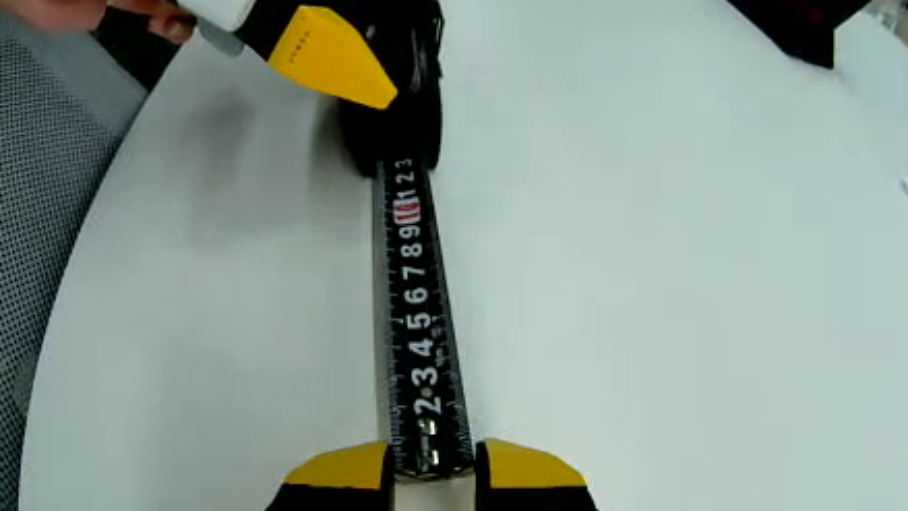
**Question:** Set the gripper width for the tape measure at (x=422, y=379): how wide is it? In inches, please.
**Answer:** 0.9 in

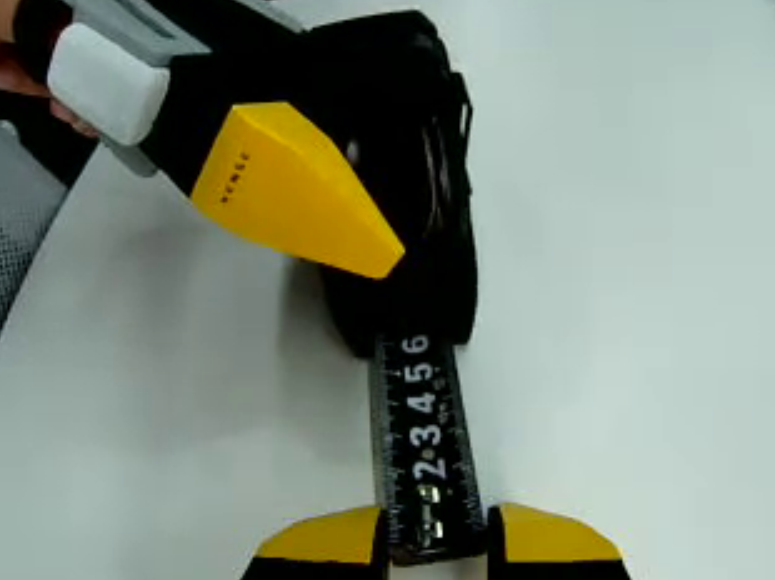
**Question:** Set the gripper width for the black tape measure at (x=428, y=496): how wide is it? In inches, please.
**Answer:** 0.9 in

